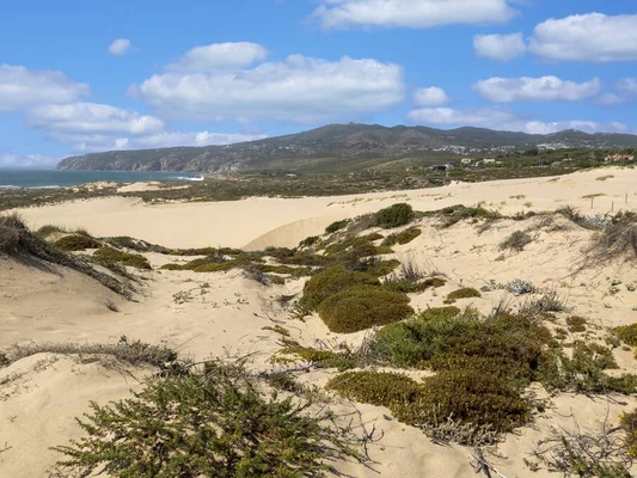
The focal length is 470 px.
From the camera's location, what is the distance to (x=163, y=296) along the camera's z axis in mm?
12649

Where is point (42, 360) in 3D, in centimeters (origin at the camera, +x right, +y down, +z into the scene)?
(-297, 131, 507)

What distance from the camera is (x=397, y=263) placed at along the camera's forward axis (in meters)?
14.8

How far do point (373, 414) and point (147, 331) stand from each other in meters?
5.44

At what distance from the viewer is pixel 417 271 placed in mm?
12974

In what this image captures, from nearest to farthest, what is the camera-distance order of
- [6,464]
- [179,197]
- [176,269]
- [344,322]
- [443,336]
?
[6,464]
[443,336]
[344,322]
[176,269]
[179,197]

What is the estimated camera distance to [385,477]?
12.6 ft

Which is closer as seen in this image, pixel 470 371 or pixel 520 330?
pixel 470 371

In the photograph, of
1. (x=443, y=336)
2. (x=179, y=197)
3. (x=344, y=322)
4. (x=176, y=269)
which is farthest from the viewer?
(x=179, y=197)

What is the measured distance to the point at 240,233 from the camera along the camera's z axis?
30238 mm

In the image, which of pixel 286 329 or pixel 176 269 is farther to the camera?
pixel 176 269

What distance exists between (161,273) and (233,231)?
48.7 ft

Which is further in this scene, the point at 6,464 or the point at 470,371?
the point at 470,371

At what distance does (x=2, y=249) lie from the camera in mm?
10621

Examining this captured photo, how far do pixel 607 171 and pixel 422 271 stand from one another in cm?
3726

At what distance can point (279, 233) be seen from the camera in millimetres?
29447

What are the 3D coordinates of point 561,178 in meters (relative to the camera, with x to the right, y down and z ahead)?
(21.33, -5.30, 41.20)

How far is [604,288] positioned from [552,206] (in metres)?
15.2

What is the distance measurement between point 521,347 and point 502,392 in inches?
50.5

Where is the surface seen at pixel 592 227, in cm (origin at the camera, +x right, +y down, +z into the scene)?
(856, -35, 1465)

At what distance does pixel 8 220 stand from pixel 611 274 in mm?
14513

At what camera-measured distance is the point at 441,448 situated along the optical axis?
4363 millimetres

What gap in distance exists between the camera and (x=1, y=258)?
10.4m
